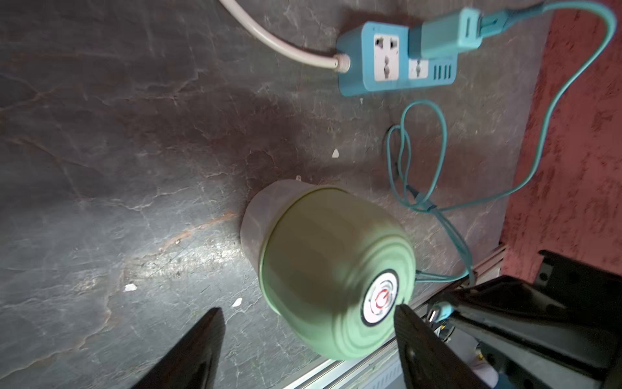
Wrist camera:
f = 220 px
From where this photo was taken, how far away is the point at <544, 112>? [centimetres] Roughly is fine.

55cm

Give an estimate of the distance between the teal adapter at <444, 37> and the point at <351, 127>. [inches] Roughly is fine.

4in

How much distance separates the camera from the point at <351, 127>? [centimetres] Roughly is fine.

23cm

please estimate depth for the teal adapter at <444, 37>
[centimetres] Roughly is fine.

18cm

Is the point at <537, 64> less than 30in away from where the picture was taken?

Yes

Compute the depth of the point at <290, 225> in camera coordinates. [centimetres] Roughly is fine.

12cm

